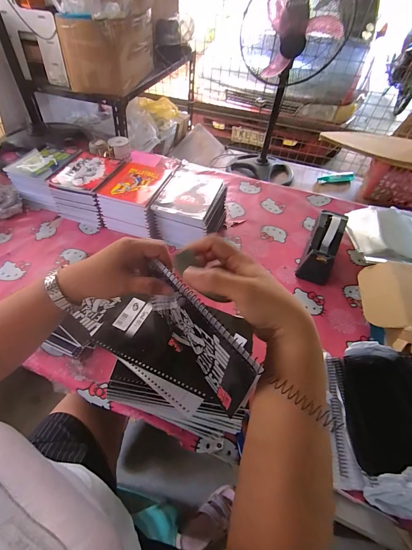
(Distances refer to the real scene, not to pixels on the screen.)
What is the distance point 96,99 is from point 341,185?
136.5 cm

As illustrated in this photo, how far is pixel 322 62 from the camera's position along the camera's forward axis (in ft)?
4.764

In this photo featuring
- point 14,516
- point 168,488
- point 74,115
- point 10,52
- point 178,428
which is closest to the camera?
point 14,516

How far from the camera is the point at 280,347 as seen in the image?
0.263 metres

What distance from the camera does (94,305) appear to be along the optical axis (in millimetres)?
582

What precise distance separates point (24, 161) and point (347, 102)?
234.4 cm

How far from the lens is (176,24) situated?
1.403m

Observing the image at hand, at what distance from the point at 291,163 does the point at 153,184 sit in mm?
1324

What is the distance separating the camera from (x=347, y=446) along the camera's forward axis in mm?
467

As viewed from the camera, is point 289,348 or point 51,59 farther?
point 51,59

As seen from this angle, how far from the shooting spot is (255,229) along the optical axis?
0.869m

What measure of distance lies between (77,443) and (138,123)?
4.414ft

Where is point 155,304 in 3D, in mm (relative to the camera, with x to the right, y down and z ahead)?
(-90, 54, 452)

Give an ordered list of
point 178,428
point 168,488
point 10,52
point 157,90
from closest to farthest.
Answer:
point 178,428
point 168,488
point 10,52
point 157,90

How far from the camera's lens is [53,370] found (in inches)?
20.49

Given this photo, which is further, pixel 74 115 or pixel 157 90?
pixel 157 90

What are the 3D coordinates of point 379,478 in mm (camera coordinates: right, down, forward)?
(267, 320, 419)

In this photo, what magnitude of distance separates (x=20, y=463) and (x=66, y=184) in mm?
751

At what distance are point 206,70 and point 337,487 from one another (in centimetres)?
229.6

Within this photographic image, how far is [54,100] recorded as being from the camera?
1334 mm

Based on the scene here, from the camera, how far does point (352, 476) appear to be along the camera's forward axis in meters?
0.447

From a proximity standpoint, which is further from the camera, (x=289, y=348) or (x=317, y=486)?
(x=289, y=348)

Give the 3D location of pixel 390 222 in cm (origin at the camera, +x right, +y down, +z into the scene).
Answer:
(52.6, -14.2, 84.8)
